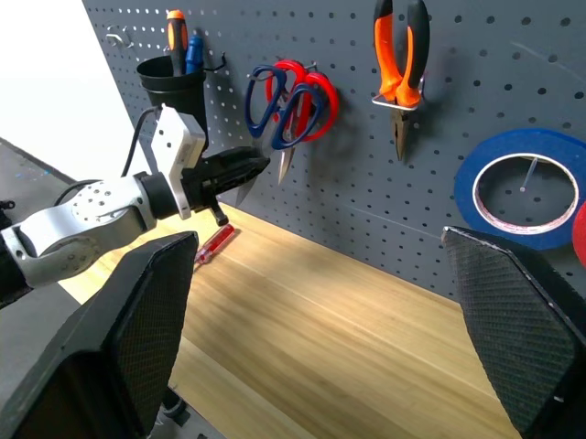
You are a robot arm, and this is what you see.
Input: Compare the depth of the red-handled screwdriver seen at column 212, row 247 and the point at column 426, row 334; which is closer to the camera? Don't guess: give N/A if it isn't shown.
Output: the point at column 426, row 334
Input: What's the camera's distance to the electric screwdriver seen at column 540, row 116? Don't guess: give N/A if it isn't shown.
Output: N/A
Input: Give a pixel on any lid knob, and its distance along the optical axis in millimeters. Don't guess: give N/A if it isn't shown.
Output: N/A
